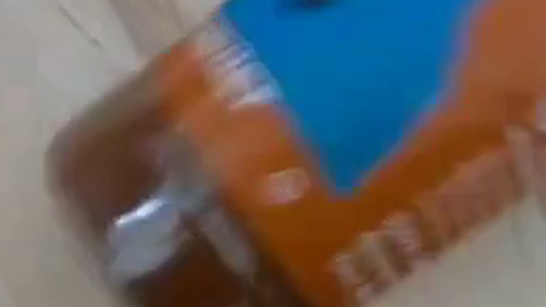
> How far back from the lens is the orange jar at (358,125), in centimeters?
Depth: 8.3cm.
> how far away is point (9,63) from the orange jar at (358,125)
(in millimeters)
roughly 72mm
